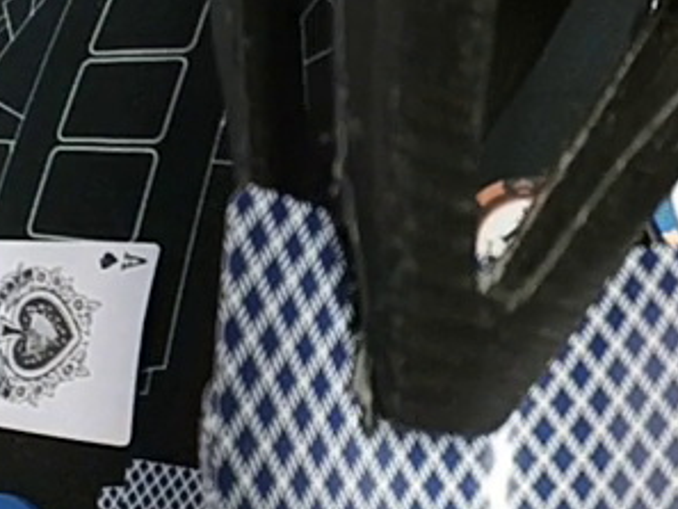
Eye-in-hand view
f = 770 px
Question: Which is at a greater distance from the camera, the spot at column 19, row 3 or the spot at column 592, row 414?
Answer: the spot at column 19, row 3

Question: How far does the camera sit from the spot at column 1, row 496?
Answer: 218 mm

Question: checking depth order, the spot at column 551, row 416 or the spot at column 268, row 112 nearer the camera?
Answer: the spot at column 551, row 416

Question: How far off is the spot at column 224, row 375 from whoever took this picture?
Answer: 69 mm

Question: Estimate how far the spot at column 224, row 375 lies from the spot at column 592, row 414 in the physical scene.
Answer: 35 mm

